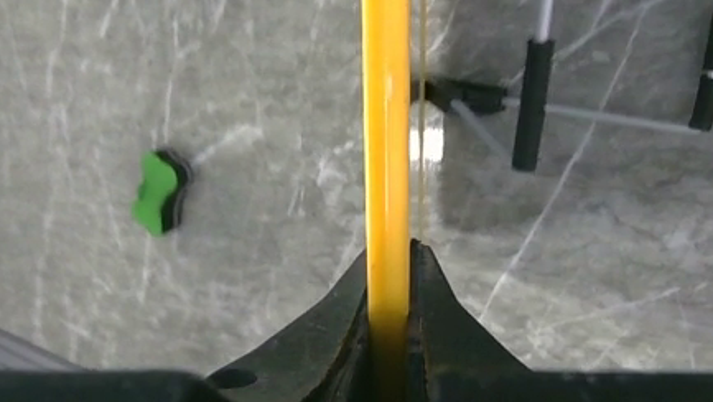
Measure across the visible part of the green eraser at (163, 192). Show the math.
Physical span ≈ 3.5 cm
Opposite edges: (139, 187), (183, 196)
Span in pixels = √((183 - 139)² + (196 - 187)²) = 45 px
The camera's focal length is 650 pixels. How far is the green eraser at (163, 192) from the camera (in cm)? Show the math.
Depth = focal length × physical span / span in pixels = 650 × 3.5 / 45 = 50.6 cm
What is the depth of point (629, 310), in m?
0.372
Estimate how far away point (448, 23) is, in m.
0.369
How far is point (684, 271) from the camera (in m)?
0.350
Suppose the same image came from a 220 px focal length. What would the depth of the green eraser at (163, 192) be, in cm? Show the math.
Depth = focal length × physical span / span in pixels = 220 × 3.5 / 45 = 17.1 cm
